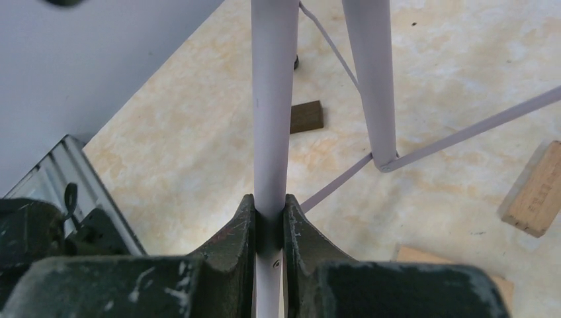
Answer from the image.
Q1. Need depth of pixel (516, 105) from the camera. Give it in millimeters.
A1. 259 millimeters

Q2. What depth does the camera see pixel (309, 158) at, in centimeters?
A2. 31.3 centimeters

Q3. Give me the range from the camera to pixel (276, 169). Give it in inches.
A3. 4.3 inches

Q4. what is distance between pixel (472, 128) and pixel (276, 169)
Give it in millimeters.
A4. 241 millimeters

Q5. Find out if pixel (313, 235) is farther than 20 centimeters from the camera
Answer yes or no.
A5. no

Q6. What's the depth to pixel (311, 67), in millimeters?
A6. 372 millimeters

